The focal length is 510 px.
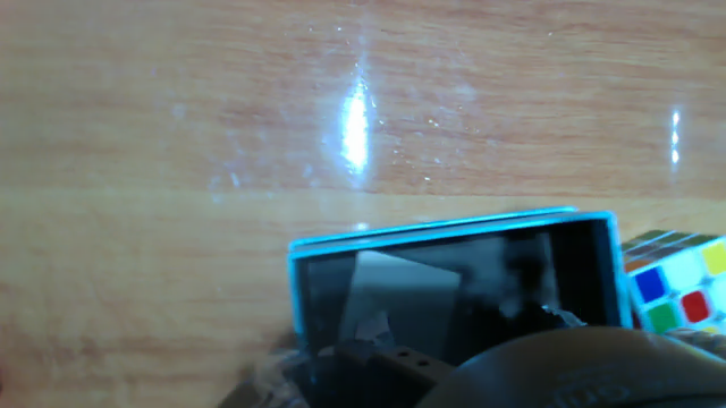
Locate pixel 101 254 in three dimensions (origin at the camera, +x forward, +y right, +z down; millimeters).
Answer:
(288, -150, 26)

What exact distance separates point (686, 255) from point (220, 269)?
241mm

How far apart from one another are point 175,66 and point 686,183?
0.305m

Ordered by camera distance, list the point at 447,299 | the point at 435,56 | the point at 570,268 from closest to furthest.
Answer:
the point at 447,299 < the point at 570,268 < the point at 435,56

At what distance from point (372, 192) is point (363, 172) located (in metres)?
0.012

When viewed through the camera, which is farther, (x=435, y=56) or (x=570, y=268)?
(x=435, y=56)

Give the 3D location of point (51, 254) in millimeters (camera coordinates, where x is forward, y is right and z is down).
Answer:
(286, -177, 26)

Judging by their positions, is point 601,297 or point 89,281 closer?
point 601,297

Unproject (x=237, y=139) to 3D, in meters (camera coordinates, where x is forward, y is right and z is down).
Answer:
(0.292, -0.075, -0.038)

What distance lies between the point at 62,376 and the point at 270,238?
0.451 feet

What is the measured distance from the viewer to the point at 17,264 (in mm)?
285

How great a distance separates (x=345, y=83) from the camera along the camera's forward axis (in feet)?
0.966

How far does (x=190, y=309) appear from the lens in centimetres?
29.1

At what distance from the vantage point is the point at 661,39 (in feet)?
1.000

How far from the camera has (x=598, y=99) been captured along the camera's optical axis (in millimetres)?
303

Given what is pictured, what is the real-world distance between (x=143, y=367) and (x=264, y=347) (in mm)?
68

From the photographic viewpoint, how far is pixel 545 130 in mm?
302

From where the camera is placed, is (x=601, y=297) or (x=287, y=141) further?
(x=287, y=141)

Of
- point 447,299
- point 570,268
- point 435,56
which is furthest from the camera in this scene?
point 435,56

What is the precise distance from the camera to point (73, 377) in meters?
0.287

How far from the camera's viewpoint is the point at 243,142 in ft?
0.957

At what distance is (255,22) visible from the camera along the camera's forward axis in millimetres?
291

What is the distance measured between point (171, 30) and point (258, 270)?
143 millimetres
